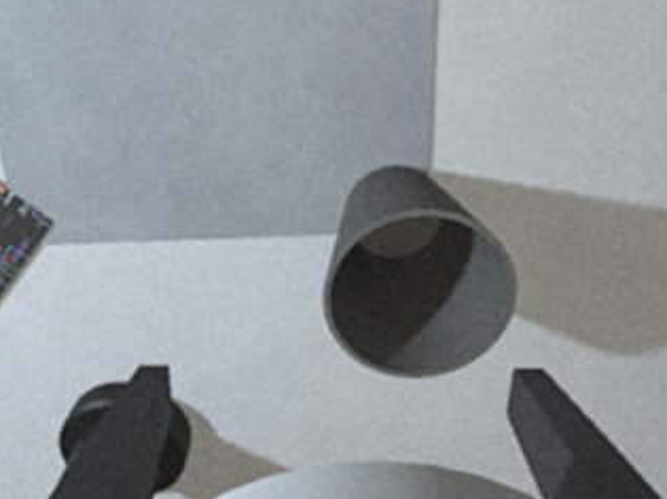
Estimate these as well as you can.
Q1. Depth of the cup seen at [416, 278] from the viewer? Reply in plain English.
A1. The z-distance from the camera to the cup seen at [416, 278] is 360 millimeters.

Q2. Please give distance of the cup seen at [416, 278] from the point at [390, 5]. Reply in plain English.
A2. From the cup seen at [416, 278] to the point at [390, 5] it is 150 millimeters.

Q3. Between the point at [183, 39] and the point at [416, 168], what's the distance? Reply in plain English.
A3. As the crow flies, the point at [183, 39] to the point at [416, 168] is 148 millimeters.

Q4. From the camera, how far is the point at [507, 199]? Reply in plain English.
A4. The point at [507, 199] has a depth from the camera of 374 millimeters.

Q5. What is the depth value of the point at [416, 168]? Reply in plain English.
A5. The point at [416, 168] appears at a camera distance of 362 millimeters.

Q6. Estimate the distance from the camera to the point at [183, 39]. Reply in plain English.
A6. Measured from the camera, the point at [183, 39] is 329 millimeters away.

